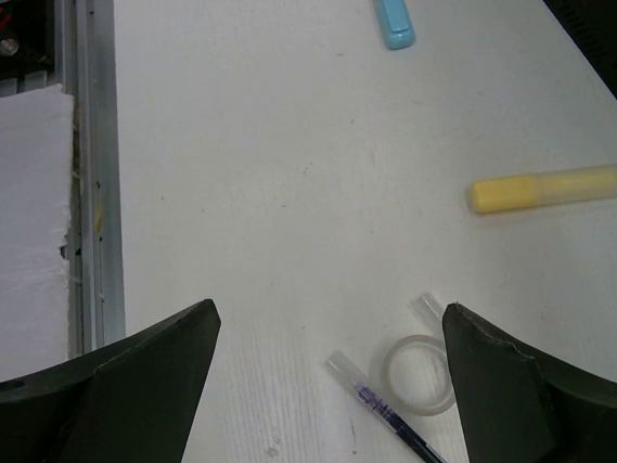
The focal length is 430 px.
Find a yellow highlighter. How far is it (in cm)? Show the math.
Position in the image: (531, 190)
Endpoints: (553, 171), (557, 203)
Size in pixels = √((557 - 553)² + (203 - 171)²) = 32 px
Real size ≈ 2.3 cm
Distance = focal length × real size / size in pixels = 430 × 2.3 / 32 = 30.9 cm
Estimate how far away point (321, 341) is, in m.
0.300
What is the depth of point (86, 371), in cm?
8.5
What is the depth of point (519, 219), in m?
0.307
